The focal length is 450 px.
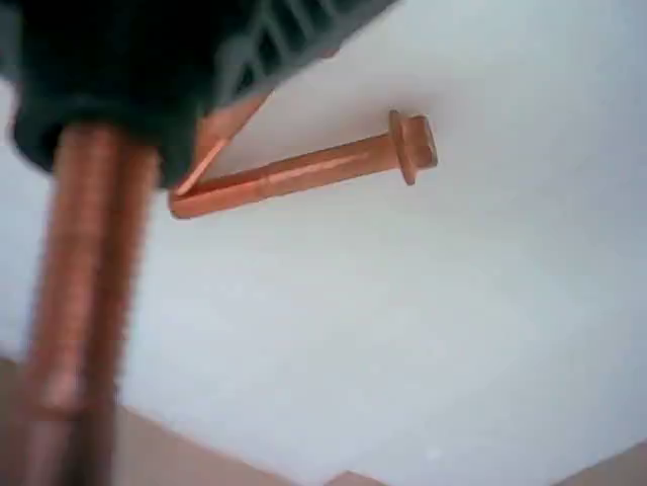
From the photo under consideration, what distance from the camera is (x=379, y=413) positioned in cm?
25.5

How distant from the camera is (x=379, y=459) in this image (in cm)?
25.4

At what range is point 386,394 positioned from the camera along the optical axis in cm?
25.1

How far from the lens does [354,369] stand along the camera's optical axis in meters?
0.246

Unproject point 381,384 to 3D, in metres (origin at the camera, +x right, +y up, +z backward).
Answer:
(0.026, -0.077, -0.248)

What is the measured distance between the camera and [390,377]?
9.69 inches

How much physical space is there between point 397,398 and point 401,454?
1.21 inches

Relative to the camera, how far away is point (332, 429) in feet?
0.841

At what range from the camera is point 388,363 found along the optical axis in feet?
0.797

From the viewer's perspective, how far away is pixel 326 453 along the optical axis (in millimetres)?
255

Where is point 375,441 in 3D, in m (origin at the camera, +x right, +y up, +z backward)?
(0.023, -0.110, -0.254)

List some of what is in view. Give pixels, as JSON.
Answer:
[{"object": "sleeve", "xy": [100, 72]}]
